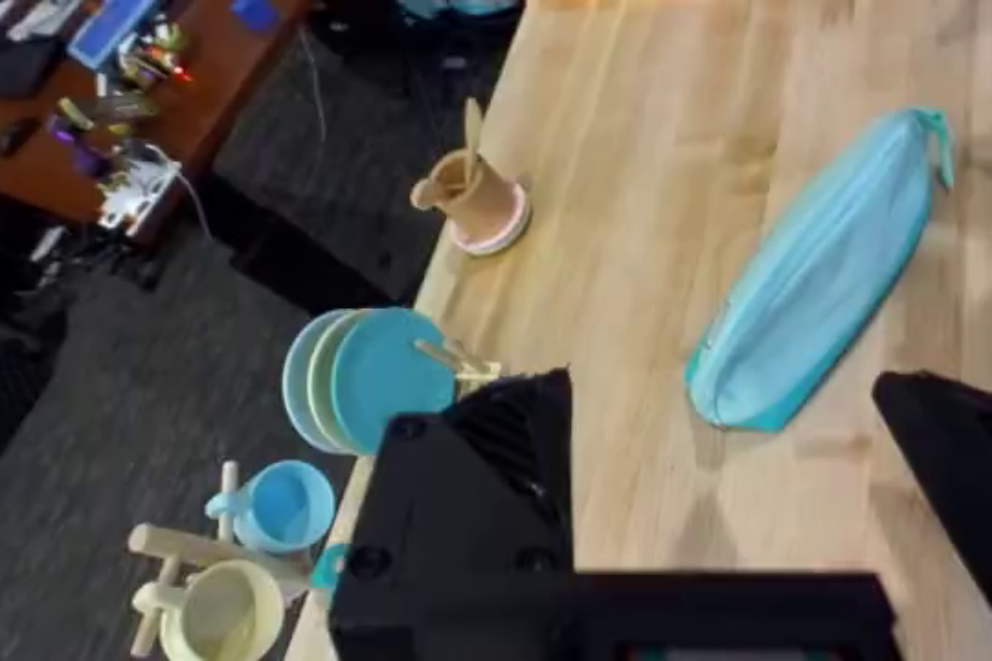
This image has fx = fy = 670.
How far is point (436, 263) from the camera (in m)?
0.645
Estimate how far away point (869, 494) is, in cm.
40.4
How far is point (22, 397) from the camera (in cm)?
248.2
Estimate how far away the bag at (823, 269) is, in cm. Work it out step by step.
Real span: about 23.7 cm
Edges: (719, 424), (931, 111)
Span in the image = sqrt((931 - 719)^2 + (424 - 111)^2) = 378 px
Depth = focal length * real span / span in the image = 670 * 23.7 / 378 = 42.0 cm
